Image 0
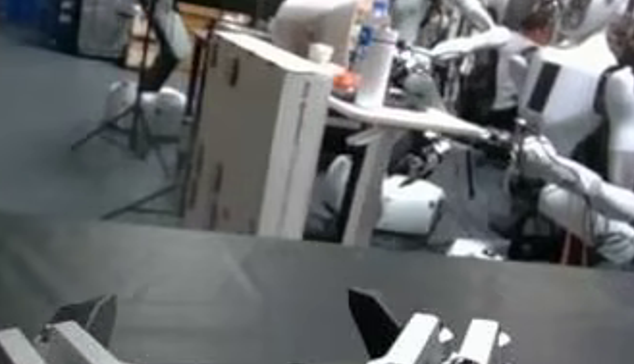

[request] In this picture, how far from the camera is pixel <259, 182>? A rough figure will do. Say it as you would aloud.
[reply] One hundred forty-four centimetres.
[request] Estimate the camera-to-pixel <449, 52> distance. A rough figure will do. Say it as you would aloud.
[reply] Two hundred eighty-three centimetres.
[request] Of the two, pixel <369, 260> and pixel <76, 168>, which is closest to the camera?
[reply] Pixel <369, 260>.
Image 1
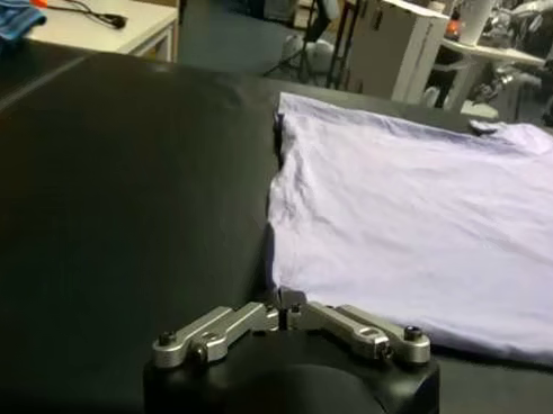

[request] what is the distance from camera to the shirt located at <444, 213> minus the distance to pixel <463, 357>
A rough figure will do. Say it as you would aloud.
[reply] Thirteen centimetres.
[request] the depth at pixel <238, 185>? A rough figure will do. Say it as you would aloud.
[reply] Thirty-six centimetres.
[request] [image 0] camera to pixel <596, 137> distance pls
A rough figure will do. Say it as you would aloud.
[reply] Two hundred twelve centimetres.
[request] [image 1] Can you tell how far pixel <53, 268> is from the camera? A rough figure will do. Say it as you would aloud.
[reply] Twenty-three centimetres.
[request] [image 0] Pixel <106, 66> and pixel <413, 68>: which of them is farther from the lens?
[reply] Pixel <106, 66>.
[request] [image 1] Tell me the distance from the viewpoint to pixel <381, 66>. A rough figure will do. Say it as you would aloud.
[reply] One hundred forty-nine centimetres.
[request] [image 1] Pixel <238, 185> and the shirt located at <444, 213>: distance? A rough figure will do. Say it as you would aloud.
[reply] Twenty centimetres.
